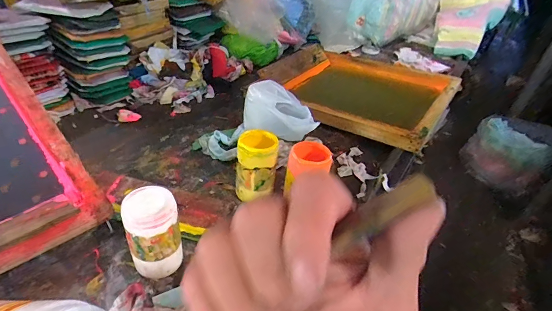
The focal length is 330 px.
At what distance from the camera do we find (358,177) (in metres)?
0.95

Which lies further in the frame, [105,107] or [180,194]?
[105,107]

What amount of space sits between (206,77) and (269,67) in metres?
0.26

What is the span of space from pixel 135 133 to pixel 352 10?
141.6cm

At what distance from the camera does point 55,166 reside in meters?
0.72

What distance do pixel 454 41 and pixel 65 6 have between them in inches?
71.46

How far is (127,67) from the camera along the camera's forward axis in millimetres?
1279

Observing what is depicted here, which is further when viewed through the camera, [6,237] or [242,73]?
[242,73]

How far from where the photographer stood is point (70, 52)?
1.04m

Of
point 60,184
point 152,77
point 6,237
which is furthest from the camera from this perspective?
point 152,77

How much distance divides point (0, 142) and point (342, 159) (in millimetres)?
886

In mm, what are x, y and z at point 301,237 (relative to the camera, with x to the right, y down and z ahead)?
(10, 34, 135)

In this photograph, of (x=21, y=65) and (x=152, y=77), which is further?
(x=152, y=77)

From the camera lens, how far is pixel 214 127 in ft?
3.72

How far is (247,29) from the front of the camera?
4.966 ft

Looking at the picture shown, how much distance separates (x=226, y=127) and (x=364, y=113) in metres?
0.65

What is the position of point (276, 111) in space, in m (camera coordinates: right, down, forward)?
(-0.002, -0.132, 0.992)

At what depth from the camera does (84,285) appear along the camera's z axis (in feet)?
1.92

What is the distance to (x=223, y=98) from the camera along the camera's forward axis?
129.9 cm

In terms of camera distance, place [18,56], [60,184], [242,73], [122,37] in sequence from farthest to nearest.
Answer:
[242,73], [122,37], [18,56], [60,184]

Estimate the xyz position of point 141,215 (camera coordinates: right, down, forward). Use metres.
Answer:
(-0.228, 0.101, 0.534)

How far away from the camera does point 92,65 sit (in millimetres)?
1085

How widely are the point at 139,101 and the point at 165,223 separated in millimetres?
787
